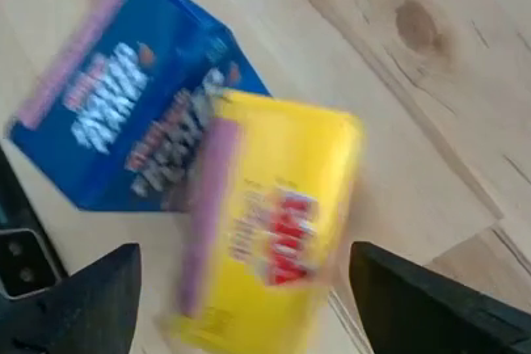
[request] Is the blue box near (126, 88) positioned less than 3.2 cm from the arm's fingertips?
[reply] No
[request] Fingertips: closer than 2 cm to the yellow box near (274, 234)?
[reply] Yes
